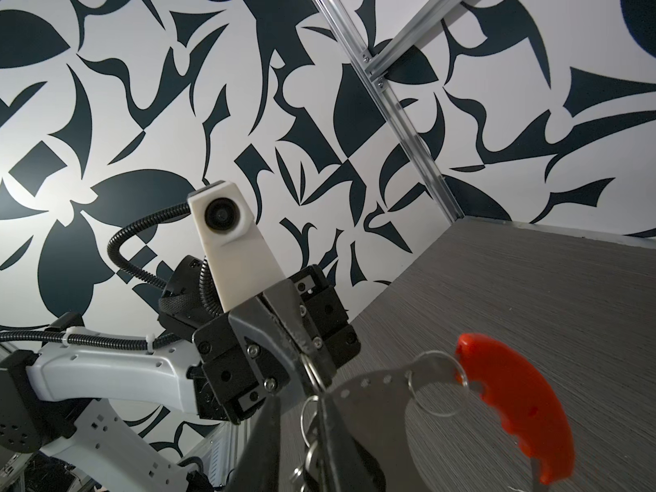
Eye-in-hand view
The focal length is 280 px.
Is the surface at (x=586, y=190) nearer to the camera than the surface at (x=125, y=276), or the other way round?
the surface at (x=586, y=190)
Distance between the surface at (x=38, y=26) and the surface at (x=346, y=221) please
73.9 centimeters
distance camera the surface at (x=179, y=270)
23.8 centimeters
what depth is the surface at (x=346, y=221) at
73.4 centimeters
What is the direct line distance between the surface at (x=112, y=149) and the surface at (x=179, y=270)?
50.4 centimeters
